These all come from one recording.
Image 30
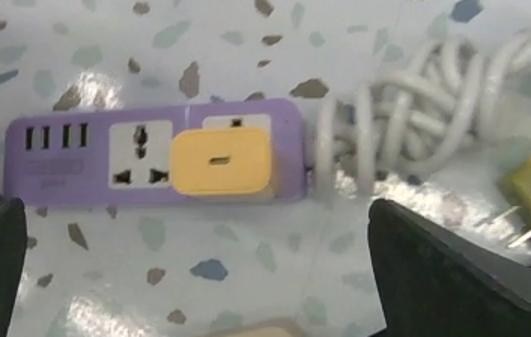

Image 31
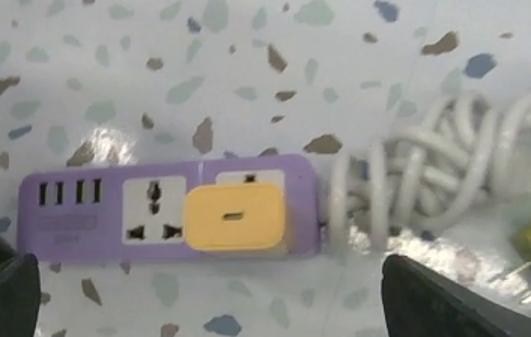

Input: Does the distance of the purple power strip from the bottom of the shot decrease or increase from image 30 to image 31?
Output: Decrease
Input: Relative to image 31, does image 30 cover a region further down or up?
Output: Down
